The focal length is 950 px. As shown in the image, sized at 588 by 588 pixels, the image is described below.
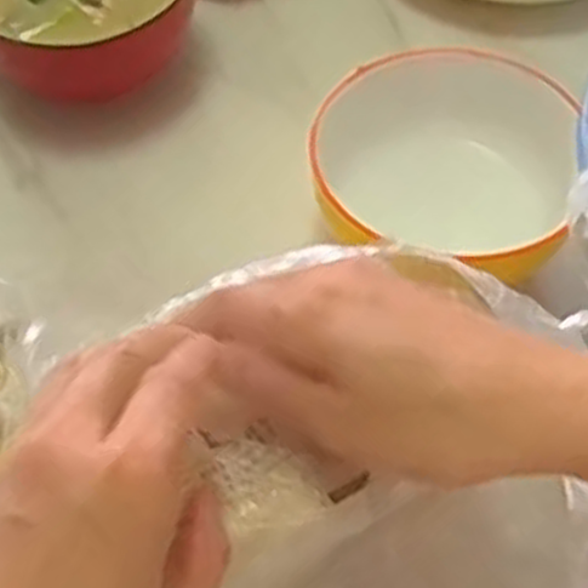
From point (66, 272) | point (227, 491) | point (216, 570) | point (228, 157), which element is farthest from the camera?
point (228, 157)

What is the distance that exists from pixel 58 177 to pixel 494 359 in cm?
29.2

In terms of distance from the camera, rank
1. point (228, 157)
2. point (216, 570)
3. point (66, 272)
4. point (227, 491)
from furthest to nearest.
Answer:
point (228, 157) → point (66, 272) → point (227, 491) → point (216, 570)

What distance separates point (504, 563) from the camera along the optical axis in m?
0.374

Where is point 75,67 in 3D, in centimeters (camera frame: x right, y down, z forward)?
(-12.0, -12.4, 51.8)

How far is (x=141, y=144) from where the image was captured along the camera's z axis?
0.515m

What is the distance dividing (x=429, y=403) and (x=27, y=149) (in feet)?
1.017

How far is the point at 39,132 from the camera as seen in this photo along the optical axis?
0.514 m

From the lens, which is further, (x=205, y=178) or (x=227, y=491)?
(x=205, y=178)

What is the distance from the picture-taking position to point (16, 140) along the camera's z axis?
511 millimetres

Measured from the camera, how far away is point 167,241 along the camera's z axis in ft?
1.572

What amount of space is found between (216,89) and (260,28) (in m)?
0.054

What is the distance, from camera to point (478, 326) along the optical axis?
292 mm

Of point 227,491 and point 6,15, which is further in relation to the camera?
point 6,15

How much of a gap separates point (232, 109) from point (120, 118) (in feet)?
0.204

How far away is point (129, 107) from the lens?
52.8 centimetres

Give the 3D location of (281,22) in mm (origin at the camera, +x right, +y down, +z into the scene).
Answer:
(-8, -160, 571)

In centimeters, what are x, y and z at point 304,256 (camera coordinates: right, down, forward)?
(0.4, -1.3, 34.6)

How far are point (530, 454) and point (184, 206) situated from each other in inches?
10.34

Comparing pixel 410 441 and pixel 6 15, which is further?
pixel 6 15

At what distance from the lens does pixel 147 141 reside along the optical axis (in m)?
0.517

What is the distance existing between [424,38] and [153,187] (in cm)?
18.6

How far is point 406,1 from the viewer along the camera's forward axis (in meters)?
0.580
